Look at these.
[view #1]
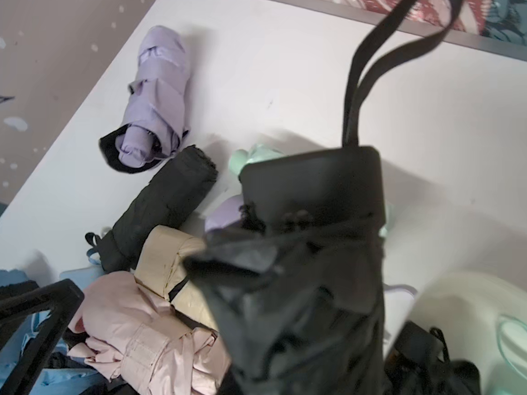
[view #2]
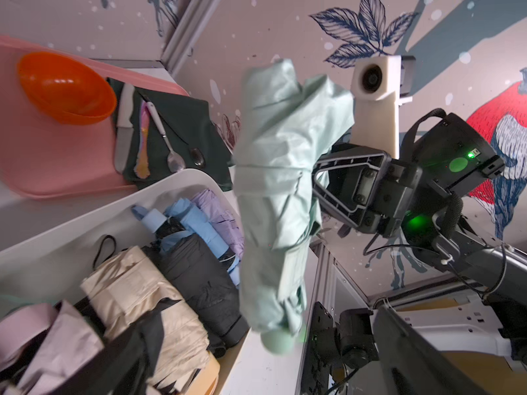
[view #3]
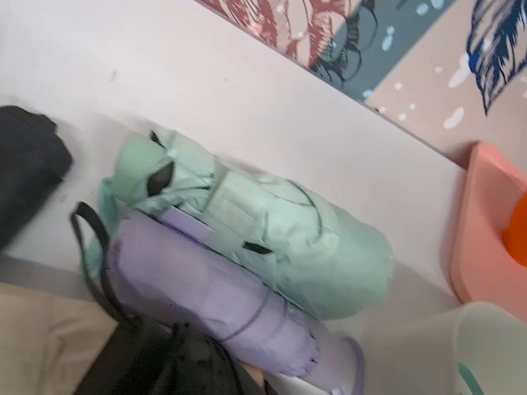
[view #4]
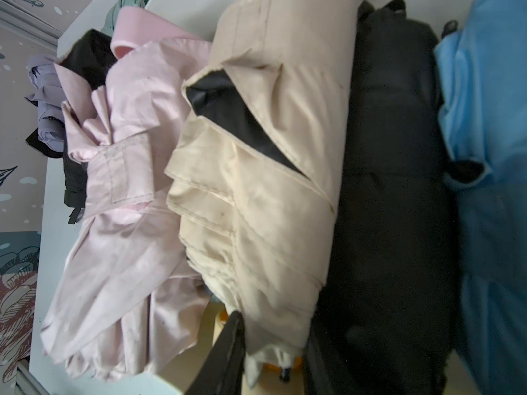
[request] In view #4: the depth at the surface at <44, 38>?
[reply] Roughly 22.7 inches.
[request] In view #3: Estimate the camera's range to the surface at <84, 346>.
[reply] Roughly 5.7 inches.
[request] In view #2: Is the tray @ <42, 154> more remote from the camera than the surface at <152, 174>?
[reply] Nope.
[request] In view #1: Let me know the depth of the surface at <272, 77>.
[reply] Roughly 16.7 inches.
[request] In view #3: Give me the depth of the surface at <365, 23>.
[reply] Roughly 18.4 inches.
